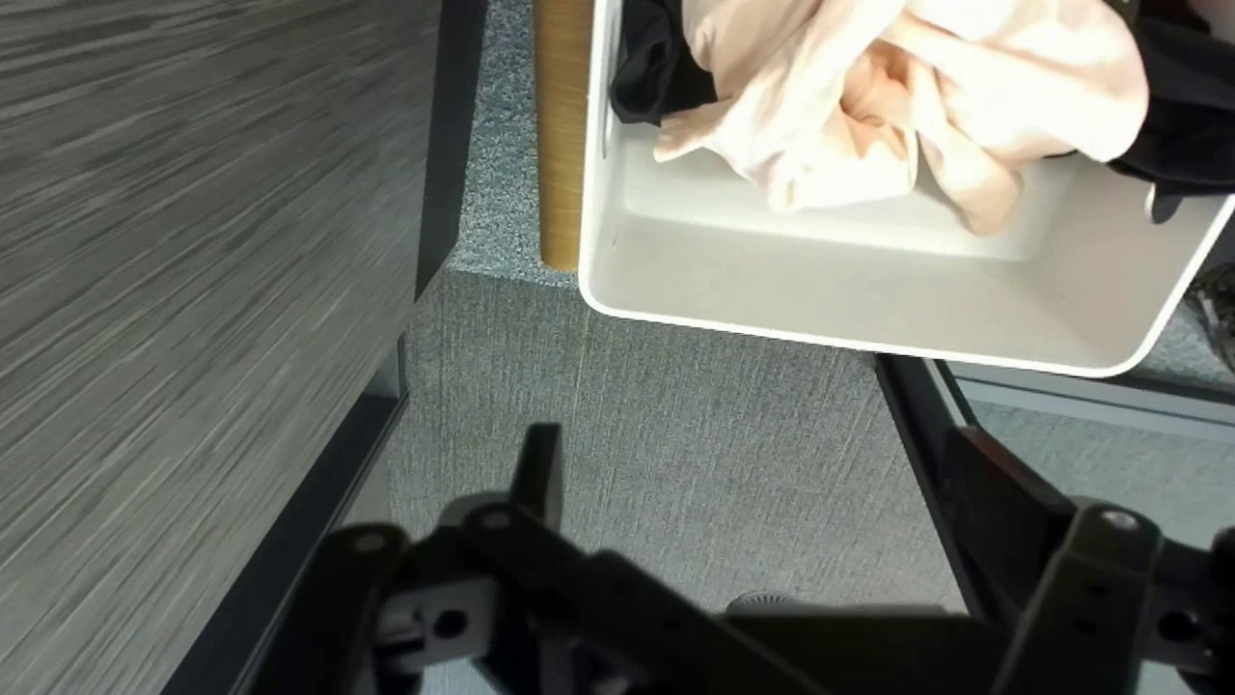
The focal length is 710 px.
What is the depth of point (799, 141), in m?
0.41
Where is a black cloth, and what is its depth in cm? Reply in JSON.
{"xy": [662, 85], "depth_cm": 45.9}
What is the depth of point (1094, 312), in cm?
53.2
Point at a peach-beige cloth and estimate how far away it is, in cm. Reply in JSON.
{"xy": [997, 83], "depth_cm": 42.9}
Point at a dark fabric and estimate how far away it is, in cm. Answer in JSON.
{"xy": [1181, 152], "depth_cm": 41.8}
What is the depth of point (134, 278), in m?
0.44
